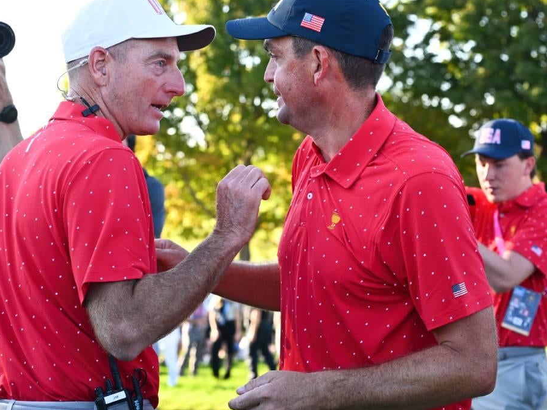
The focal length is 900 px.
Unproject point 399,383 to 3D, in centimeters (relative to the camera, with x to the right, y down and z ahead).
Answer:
(37, 52, 261)

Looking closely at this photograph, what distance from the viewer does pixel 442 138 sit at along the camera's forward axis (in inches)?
894

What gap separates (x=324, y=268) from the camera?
2852 mm

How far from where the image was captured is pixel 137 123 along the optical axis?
309 centimetres

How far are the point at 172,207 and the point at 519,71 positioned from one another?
11.5 meters

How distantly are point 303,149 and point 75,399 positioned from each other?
1329 millimetres

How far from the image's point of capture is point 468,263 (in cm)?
263

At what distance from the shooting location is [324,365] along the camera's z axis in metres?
2.90

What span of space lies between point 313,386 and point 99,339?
2.05ft

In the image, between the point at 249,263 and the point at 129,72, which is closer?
the point at 129,72

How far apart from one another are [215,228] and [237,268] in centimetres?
79

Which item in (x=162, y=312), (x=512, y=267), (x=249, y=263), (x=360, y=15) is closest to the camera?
(x=162, y=312)

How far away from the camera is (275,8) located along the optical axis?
3179mm

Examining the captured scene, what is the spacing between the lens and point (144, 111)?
309 centimetres

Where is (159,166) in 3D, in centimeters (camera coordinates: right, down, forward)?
(-337, -115, 2654)

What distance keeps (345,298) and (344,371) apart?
0.86 feet

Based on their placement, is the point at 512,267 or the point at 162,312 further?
the point at 512,267

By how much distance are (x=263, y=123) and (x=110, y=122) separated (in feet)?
74.6

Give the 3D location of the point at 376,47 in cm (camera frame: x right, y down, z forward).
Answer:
(34, -53, 301)

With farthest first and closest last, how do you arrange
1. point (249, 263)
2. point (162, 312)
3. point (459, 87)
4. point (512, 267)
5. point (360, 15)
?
point (459, 87) > point (512, 267) > point (249, 263) > point (360, 15) > point (162, 312)

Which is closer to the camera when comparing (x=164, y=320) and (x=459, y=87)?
(x=164, y=320)

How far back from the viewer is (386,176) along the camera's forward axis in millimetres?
2791

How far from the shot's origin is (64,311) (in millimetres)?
2696
